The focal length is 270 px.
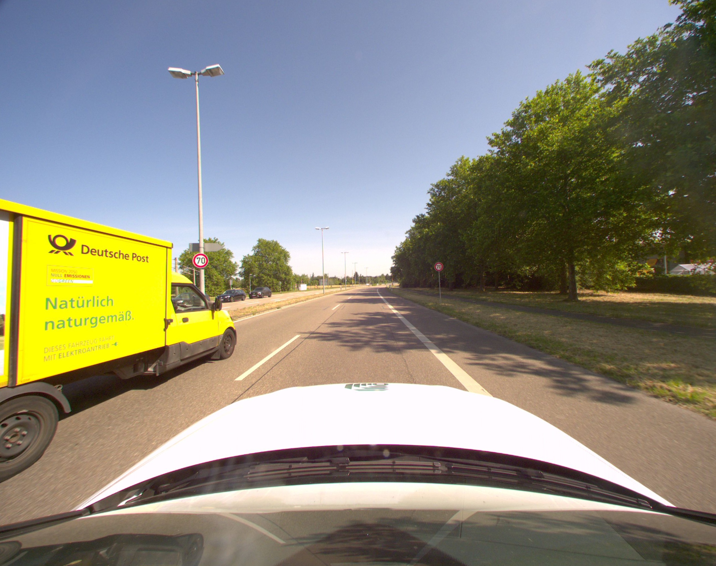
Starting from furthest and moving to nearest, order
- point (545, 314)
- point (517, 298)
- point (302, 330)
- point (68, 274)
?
point (517, 298) > point (545, 314) > point (302, 330) > point (68, 274)

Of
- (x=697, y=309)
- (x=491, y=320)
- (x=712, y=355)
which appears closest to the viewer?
(x=712, y=355)

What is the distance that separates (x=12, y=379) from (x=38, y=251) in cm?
106

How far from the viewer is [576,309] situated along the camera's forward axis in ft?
43.5

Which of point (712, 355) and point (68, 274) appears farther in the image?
point (712, 355)

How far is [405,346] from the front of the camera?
6.49 metres

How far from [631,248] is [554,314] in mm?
10453

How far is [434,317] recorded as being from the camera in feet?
39.2

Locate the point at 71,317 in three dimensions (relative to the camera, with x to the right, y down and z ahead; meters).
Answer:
(-2.86, 0.35, 2.63)

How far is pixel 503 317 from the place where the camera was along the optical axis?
36.1 ft

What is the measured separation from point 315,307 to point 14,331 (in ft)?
51.7

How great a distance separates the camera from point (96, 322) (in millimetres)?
2859

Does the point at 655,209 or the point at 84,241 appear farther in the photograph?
the point at 655,209

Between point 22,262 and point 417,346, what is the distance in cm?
621

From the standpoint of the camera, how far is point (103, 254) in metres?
2.95

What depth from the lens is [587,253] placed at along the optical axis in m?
17.2

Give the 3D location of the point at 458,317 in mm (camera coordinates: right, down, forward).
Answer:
(4113, 1530, 11490)

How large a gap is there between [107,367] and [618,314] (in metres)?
16.0

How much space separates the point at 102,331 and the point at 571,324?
455 inches

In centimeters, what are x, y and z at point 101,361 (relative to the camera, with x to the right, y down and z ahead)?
(-284, 86, 290)

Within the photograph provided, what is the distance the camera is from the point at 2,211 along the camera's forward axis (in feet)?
6.95

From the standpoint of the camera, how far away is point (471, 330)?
8.63 metres
